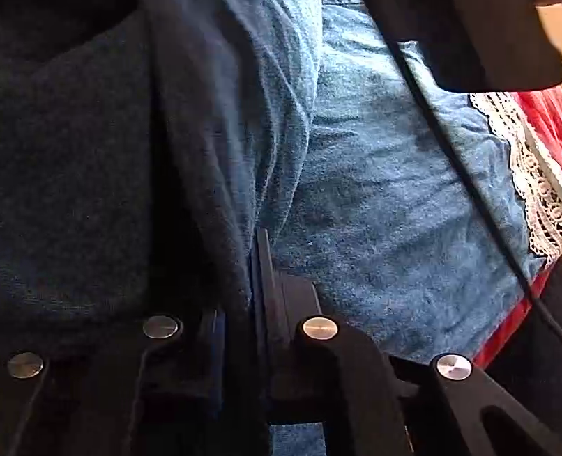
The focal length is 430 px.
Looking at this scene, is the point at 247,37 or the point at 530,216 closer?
the point at 247,37

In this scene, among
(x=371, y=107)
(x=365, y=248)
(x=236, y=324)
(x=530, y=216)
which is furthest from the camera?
(x=530, y=216)

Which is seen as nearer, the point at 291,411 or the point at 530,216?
the point at 291,411

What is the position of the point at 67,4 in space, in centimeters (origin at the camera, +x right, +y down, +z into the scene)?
(-5.4, -5.6, 8.9)

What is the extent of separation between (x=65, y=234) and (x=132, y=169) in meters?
0.02

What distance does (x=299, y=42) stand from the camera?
0.438 feet

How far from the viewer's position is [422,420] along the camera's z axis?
7.3cm

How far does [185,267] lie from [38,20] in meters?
0.07

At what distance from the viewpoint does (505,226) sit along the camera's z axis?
0.21 meters

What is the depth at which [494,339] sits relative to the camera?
0.21 m

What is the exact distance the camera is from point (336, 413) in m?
0.07

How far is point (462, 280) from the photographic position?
174mm

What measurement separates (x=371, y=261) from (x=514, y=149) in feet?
0.51

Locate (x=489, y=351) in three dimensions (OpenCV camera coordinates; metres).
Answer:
(0.116, 0.074, 0.214)

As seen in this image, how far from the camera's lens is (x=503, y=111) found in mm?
244

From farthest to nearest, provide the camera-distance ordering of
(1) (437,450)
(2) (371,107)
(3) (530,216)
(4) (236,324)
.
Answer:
1. (3) (530,216)
2. (2) (371,107)
3. (4) (236,324)
4. (1) (437,450)

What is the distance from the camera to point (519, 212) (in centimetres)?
21.5

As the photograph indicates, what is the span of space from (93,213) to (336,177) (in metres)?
0.09

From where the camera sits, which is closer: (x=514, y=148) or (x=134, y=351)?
(x=134, y=351)

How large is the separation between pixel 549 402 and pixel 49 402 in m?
0.28

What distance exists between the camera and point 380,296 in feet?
0.46

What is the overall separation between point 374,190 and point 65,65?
0.366 ft

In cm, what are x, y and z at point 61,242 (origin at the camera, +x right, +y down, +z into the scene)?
(-4.5, 0.5, 8.1)
